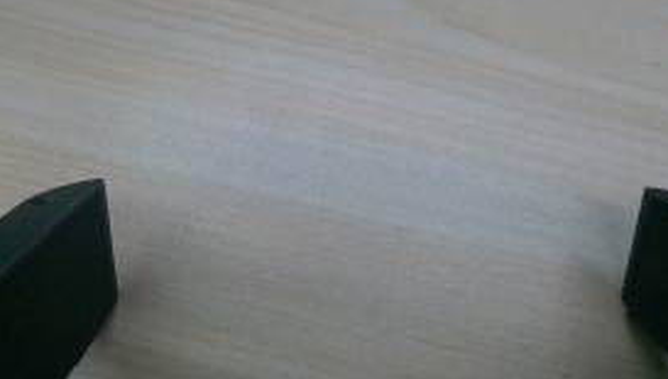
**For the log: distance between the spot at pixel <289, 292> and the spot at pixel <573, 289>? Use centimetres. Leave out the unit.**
4

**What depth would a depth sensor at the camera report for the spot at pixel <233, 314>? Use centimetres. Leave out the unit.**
7

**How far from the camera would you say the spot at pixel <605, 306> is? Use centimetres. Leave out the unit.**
7

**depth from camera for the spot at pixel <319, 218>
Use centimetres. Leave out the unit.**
7

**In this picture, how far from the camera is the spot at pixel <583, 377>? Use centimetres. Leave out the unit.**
6

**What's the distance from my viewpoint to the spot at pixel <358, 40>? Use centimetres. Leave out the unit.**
9

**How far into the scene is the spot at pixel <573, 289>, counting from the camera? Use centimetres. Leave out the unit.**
7

